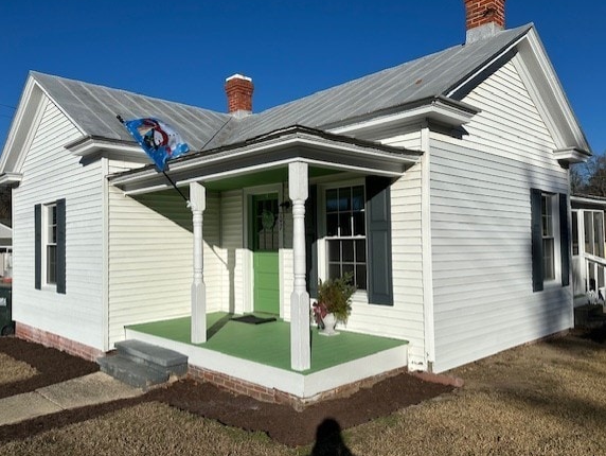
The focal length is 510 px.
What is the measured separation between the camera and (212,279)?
32.2ft

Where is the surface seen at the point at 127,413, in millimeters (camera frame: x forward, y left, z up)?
(5667, 1977, -2083)

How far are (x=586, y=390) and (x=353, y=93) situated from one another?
6.02 metres

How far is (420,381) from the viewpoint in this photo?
21.3 ft

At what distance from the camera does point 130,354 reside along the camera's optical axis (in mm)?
7744

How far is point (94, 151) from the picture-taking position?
8303mm

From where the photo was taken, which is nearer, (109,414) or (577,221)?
(109,414)

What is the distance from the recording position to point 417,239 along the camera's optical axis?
6769 mm

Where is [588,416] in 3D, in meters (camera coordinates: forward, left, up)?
(5.36, -2.96, -1.95)

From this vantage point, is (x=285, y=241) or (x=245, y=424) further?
(x=285, y=241)

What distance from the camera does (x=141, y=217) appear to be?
879cm

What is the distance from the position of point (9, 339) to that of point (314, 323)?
24.1ft

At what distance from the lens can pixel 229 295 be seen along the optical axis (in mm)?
9818

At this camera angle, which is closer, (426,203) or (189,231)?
(426,203)

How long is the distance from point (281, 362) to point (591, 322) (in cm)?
784

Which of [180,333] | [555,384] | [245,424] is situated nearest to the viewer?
[245,424]

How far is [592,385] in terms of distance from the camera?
6.45 metres

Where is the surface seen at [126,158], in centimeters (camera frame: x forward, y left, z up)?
(867, 306, 120)

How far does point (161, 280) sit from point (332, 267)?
3143 millimetres

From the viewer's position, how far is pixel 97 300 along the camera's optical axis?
8375 millimetres

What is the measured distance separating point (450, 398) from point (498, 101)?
502cm

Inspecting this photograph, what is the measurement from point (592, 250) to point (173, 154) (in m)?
10.9

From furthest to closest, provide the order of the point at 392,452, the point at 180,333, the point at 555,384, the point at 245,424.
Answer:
1. the point at 180,333
2. the point at 555,384
3. the point at 245,424
4. the point at 392,452
